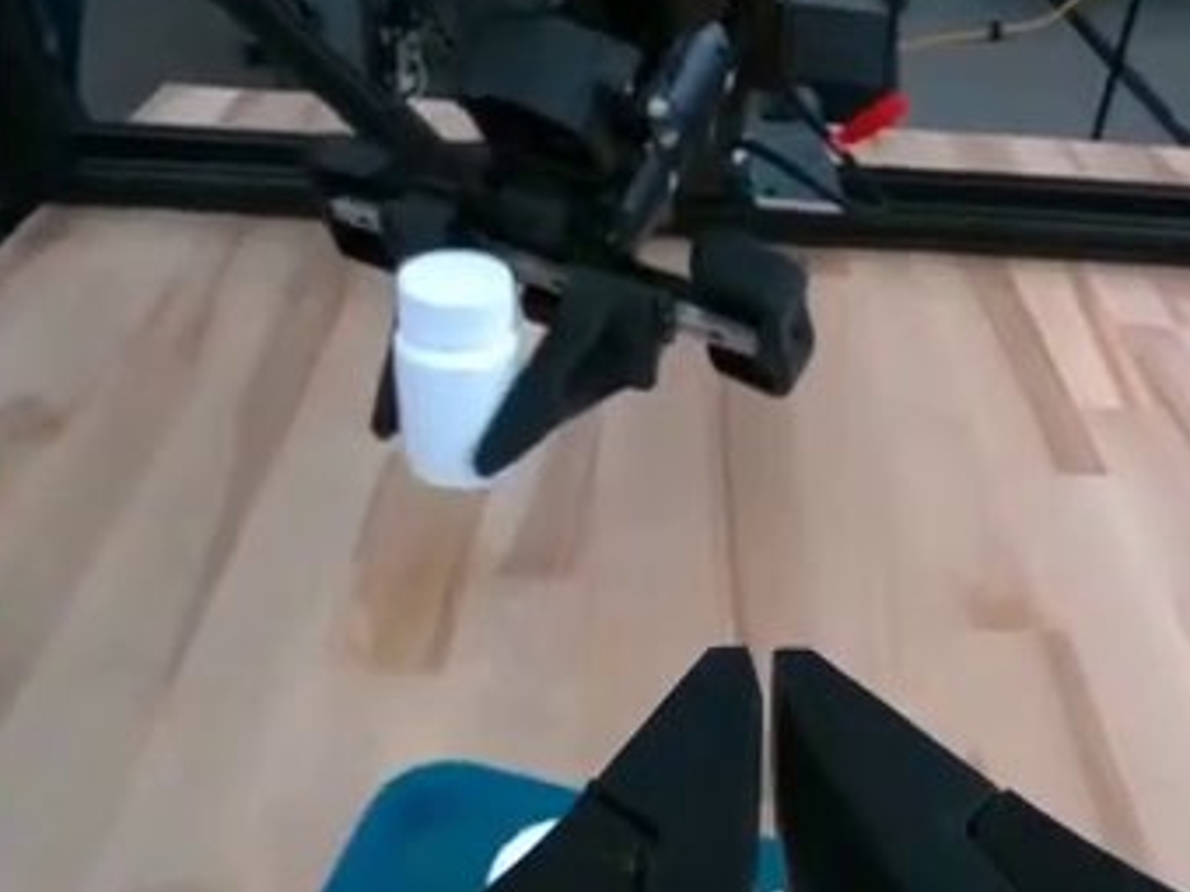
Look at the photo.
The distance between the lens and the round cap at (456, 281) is 13.9 inches.
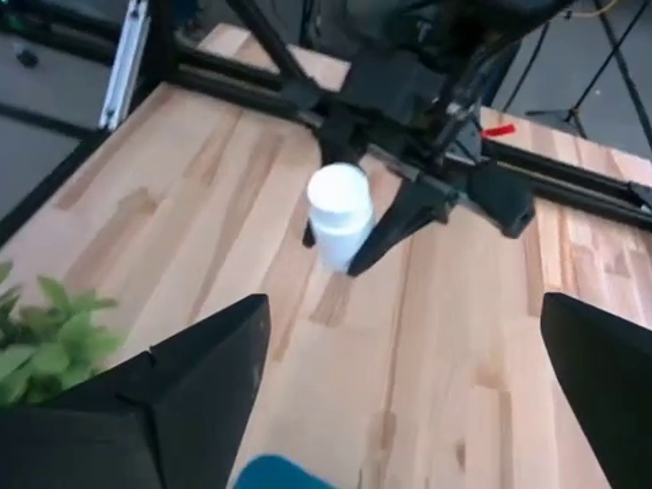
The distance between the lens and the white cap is 10.1 inches.
